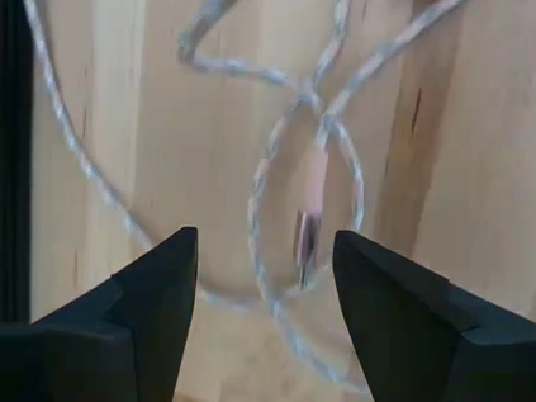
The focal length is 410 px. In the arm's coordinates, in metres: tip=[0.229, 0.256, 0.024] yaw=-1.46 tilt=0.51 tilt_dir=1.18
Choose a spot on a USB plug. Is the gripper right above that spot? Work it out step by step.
USB plug: pixel (309, 227)
Going straight down, the gripper lands at: (302, 226)
Error right in the image ≈ 0.003 m
Error up in the image ≈ 0.000 m
Image right, in the arm's axes = (cos(yaw), sin(yaw)) = (cos(-1.46), sin(-1.46)) = (0.111, -0.994)
Image up, in the arm's axes = (-sin(yaw), cos(yaw)) = (0.994, 0.111)
Move = error right × image right + error up × image up = 0.003 × (0.111, -0.994) + 0.000 × (0.994, 0.111) = (0.000, -0.003) m
Target = tip + move = (0.229, 0.256) + (0.000, -0.003) = (0.229, 0.253) m
Length of the move = √(0.000² + (-0.003)²) = 0.003 m
Lined up (within 0.02 m)? 0.003 < 0.02, so yes
